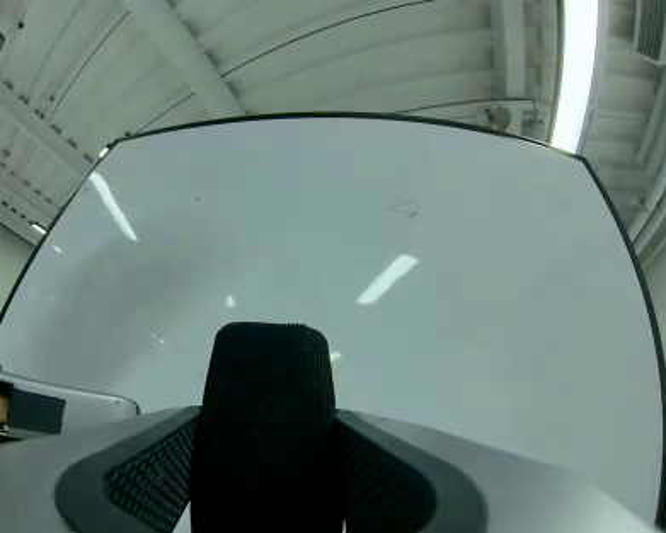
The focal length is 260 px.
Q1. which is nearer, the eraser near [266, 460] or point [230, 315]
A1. the eraser near [266, 460]

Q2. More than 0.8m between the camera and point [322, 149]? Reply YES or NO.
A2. NO

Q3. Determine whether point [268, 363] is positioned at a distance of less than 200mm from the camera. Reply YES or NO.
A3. YES

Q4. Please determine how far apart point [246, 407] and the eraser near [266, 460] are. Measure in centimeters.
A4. 2.3cm

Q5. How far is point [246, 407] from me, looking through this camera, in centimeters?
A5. 9.1cm

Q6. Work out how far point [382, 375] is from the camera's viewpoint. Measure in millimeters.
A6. 242mm

